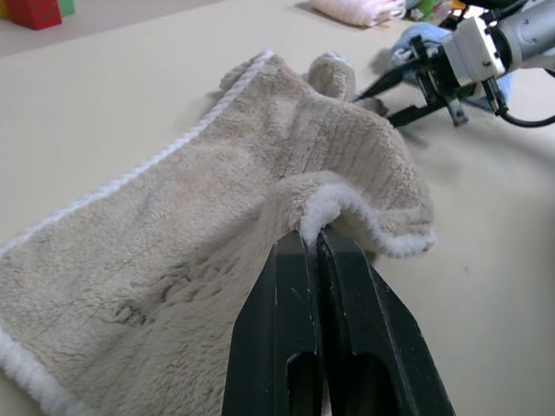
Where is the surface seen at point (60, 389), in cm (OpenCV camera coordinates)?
(-8.7, 7.3, 14.2)

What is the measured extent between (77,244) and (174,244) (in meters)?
0.05

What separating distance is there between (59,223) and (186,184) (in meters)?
0.08

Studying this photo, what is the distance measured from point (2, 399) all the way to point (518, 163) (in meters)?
0.43

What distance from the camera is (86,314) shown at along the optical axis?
166 mm

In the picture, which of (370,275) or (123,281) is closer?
(370,275)

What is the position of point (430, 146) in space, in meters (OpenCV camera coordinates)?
(0.149, -0.060, 0.354)

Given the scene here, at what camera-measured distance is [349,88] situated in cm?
32.6

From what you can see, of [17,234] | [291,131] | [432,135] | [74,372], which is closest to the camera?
[74,372]

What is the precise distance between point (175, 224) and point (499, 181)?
0.944 ft

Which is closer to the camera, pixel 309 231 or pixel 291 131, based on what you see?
pixel 309 231

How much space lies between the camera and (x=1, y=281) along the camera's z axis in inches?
6.86

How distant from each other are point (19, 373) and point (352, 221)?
5.81 inches

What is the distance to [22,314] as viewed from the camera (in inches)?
6.40

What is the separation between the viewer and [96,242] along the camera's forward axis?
20.0 cm

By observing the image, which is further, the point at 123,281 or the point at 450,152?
the point at 450,152

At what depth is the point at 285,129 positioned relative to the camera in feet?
0.94

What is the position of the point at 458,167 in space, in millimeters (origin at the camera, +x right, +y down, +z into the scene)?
(166, -37, 334)

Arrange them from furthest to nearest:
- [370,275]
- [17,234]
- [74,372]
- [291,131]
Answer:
1. [291,131]
2. [17,234]
3. [74,372]
4. [370,275]

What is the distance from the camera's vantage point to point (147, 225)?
0.698 ft

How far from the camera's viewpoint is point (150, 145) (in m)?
0.28

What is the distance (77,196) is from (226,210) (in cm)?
9.5

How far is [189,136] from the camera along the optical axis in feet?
0.95
